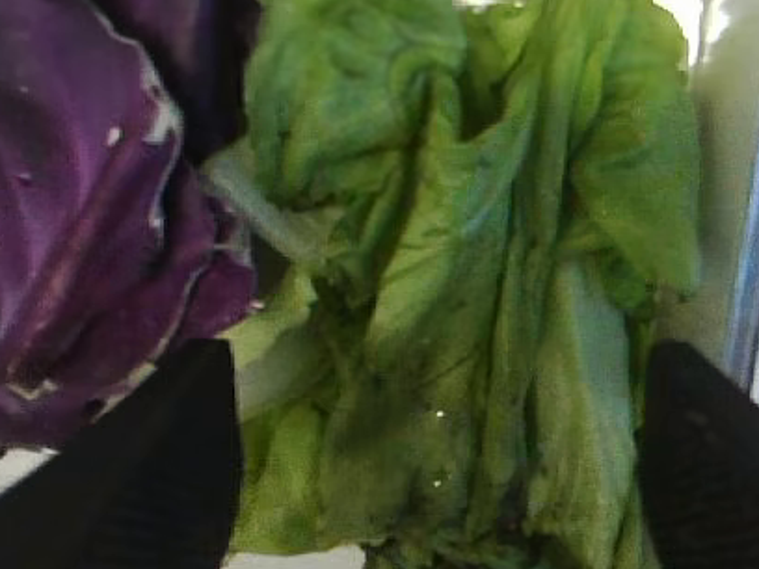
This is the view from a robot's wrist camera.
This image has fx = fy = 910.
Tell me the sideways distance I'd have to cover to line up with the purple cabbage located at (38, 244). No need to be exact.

Left 6 cm

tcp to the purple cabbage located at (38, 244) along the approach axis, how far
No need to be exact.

About 3 cm

